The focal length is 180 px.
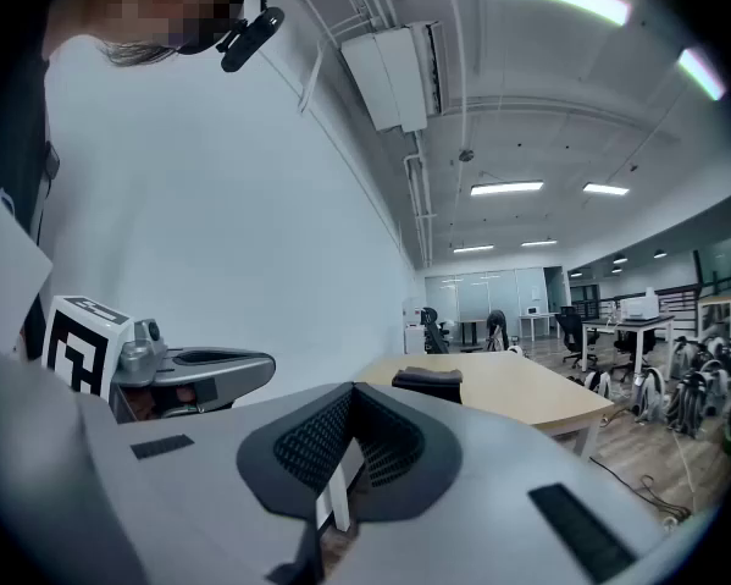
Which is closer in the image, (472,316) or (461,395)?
(461,395)

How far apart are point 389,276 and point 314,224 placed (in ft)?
4.885

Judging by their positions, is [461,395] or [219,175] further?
[461,395]

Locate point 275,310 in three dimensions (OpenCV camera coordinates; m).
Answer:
(-0.276, 0.057, 0.528)

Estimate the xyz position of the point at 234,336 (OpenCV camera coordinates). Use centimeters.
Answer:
(-32.1, 11.0, 39.1)

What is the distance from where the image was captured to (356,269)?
1.201 metres

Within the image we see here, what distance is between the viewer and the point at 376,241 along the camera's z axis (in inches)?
67.81

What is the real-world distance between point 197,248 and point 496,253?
6.309 meters

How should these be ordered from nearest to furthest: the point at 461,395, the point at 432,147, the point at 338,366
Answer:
1. the point at 461,395
2. the point at 338,366
3. the point at 432,147

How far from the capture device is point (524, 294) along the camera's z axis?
4.392m

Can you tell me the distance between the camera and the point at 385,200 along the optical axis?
8.131 ft

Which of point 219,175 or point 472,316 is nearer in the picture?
point 219,175

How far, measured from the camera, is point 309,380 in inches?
24.94

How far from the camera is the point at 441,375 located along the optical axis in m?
0.609

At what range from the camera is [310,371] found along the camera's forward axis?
2.121 feet

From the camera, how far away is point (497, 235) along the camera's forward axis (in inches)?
188.86

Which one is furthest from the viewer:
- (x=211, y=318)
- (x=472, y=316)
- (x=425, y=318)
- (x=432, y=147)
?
(x=472, y=316)

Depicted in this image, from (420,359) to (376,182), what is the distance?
204.2 cm

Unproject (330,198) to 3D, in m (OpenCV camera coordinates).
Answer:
(-0.188, -0.504, 0.910)

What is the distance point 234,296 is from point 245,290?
0.123 feet

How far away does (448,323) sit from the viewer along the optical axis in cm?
511.7

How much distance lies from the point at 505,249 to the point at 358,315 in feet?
18.748

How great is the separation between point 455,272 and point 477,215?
5.746 ft
